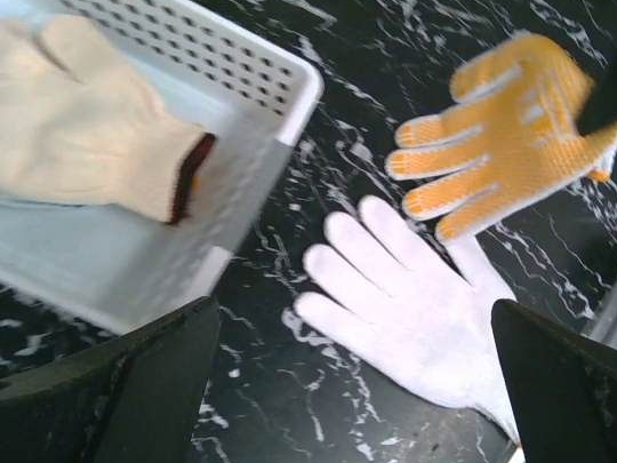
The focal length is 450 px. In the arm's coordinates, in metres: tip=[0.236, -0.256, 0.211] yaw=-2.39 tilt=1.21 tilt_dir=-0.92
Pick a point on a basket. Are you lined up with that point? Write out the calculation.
Basket: at (118, 269)
Where the gripper would land, going straight down: (285, 362)
Gap right in the image ≈ -0.122 m
Gap up in the image ≈ 0.060 m
Image right, in the arm's axes = (cos(yaw), sin(yaw)) = (cos(-2.39), sin(-2.39)) = (-0.731, -0.683)
Image up, in the arm's axes = (-sin(yaw), cos(yaw)) = (0.683, -0.731)
Move = gap right × image right + gap up × image up = -0.122 × (-0.731, -0.683) + 0.060 × (0.683, -0.731) = (0.130, 0.039) m
Goal = tip + move = (0.236, -0.256) + (0.130, 0.039) = (0.366, -0.217) m
Length of the move = √(0.130² + 0.039²) = 0.136 m
Lined up (within 0.02 m)? 0.136 ≥ 0.02, so no
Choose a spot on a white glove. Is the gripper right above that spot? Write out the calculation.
White glove: at (89, 135)
Where the gripper would land, going straight down: (285, 362)
Gap right in the image ≈ -0.144 m
Gap up in the image ≈ 0.137 m
Image right, in the arm's axes = (cos(yaw), sin(yaw)) = (cos(-2.39), sin(-2.39)) = (-0.731, -0.683)
Image up, in the arm's axes = (-sin(yaw), cos(yaw)) = (0.683, -0.731)
Move = gap right × image right + gap up × image up = -0.144 × (-0.731, -0.683) + 0.137 × (0.683, -0.731) = (0.199, -0.002) m
Goal = tip + move = (0.236, -0.256) + (0.199, -0.002) = (0.435, -0.258) m
Length of the move = √(0.199² + (-0.002)²) = 0.199 m
Lined up (within 0.02 m)? 0.199 ≥ 0.02, so no
